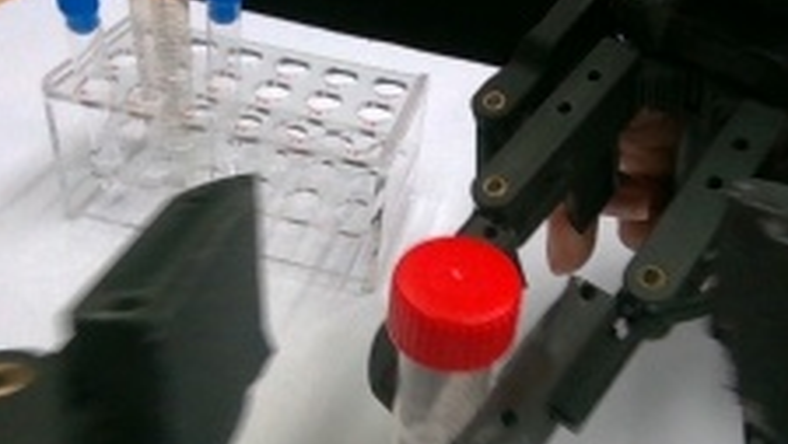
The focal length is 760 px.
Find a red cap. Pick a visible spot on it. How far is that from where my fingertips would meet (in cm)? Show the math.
Where the fingertips would meet: at (485, 254), depth ≈ 11.4 cm
Red cap: at (460, 281), depth ≈ 12.2 cm
Ahead = object depth - fingertip depth = 12.2 - 11.4 = 0.8 cm
Right of the fingertips ≈ -0.3 cm
Down from the fingertips ≈ 0.5 cm
Total distance = sqrt(ahead^2 + right^2 + down^2) = sqrt(0.8^2 + (-0.3)^2 + 0.5^2) = 1.0 cm
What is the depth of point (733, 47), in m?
0.158
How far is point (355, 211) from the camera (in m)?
0.327
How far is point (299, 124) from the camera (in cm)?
33.2
